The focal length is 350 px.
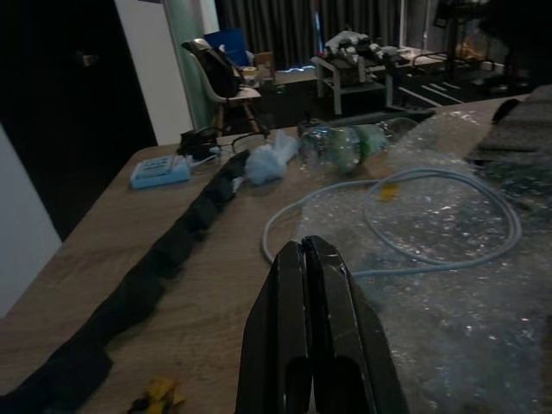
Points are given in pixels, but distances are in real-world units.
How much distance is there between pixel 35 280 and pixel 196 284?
17.2 centimetres

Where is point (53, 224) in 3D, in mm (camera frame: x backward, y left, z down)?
(-888, 573, 49)

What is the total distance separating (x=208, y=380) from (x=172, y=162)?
14.24 inches

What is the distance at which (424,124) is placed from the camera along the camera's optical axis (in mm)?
479

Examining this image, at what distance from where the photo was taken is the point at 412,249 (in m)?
0.290

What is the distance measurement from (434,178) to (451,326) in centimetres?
20.1

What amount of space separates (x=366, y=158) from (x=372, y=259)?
0.173 m

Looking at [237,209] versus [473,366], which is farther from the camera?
[237,209]

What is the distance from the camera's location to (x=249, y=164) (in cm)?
45.2

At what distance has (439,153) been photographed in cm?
42.7

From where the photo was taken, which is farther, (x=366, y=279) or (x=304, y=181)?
(x=304, y=181)

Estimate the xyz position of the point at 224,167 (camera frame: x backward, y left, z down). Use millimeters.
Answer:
(-454, 71, -48)

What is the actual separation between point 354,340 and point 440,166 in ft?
1.216

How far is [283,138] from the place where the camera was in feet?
1.692

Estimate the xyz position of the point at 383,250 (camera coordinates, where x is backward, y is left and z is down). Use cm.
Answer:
(-29.5, -8.6, 3.8)

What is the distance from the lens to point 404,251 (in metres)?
0.286

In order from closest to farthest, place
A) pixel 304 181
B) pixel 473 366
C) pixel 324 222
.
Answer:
1. pixel 473 366
2. pixel 324 222
3. pixel 304 181

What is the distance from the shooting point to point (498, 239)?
288 millimetres

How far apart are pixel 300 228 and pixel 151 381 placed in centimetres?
18.3

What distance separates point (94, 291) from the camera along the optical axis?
1.020 feet

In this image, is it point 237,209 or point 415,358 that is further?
point 237,209

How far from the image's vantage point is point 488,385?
0.185 metres

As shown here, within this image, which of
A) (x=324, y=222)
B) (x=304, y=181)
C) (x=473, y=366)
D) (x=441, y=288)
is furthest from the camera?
(x=304, y=181)
